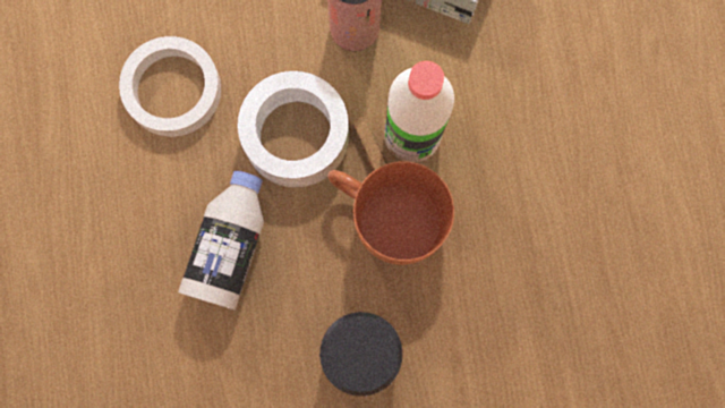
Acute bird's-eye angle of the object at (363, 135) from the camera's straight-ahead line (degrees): 26
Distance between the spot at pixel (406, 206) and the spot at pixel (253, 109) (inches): 7
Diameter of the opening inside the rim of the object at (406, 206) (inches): 4
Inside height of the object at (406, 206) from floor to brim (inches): 3
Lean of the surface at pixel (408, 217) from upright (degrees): 90
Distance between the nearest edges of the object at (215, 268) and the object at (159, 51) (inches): 3
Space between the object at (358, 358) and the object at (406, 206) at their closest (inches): 2
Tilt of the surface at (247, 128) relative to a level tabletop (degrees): 0
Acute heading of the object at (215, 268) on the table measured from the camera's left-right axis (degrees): 73
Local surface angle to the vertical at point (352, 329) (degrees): 90
